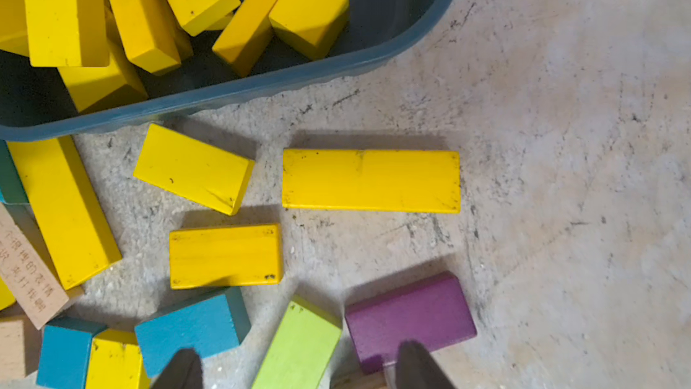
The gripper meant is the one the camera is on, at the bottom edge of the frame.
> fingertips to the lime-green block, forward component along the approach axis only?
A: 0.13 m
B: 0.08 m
B
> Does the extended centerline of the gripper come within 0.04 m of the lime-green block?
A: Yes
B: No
B
